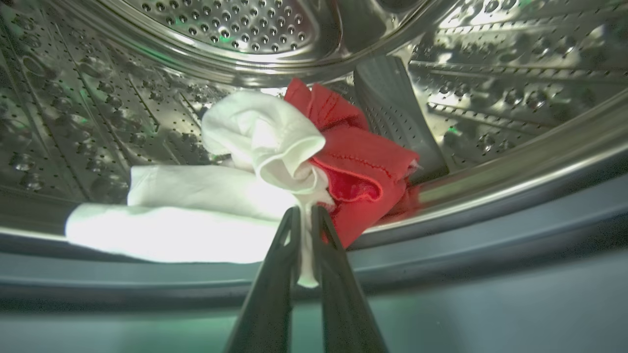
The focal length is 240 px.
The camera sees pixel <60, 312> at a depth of 4.0 inches.
